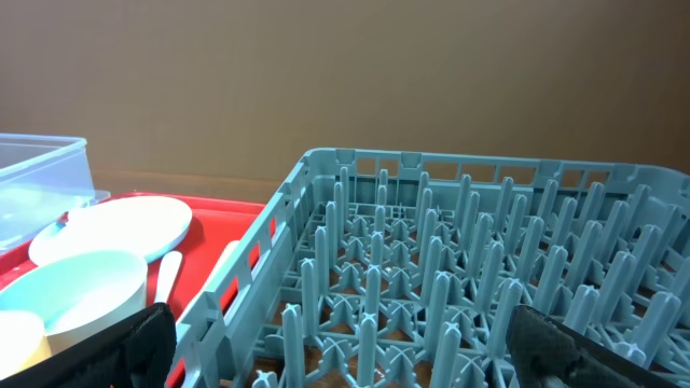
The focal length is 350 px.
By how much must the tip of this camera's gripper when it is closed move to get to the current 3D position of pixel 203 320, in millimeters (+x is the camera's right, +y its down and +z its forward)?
(-92, 50, 137)

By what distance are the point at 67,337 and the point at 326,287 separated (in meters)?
0.216

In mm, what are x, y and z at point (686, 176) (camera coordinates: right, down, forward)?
(431, -21, 433)

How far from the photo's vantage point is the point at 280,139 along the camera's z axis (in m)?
0.635

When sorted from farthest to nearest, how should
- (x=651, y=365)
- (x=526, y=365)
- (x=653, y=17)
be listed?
(x=653, y=17) > (x=651, y=365) > (x=526, y=365)

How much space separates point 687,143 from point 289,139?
0.639 meters

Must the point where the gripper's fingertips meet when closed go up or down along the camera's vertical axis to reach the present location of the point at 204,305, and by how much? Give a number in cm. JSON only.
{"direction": "down", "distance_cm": 4.1}

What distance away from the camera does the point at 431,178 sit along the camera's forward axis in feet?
1.712

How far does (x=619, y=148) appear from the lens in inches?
21.93

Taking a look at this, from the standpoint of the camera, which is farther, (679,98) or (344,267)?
(679,98)

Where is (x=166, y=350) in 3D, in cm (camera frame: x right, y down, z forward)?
(-4.6, 4.1, 9.0)

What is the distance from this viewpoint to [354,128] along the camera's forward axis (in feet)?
1.993

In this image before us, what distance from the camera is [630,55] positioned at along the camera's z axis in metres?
0.505

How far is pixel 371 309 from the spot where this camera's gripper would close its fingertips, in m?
0.250

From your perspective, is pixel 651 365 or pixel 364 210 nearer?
pixel 651 365

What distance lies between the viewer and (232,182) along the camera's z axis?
65.9 centimetres

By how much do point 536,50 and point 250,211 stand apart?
0.495 m

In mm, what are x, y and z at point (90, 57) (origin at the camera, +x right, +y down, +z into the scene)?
(-452, -244, 622)

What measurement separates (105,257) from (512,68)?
0.600 metres

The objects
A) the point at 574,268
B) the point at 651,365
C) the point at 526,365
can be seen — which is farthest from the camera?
the point at 574,268

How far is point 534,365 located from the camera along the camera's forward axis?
82mm

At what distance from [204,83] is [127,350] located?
24.21 inches

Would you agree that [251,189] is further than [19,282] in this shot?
Yes

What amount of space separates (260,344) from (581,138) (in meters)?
0.570

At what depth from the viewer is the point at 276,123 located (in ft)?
2.046

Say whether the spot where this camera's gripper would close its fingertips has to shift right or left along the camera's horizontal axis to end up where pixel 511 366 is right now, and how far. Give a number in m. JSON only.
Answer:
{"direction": "right", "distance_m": 0.140}

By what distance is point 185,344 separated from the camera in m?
0.210
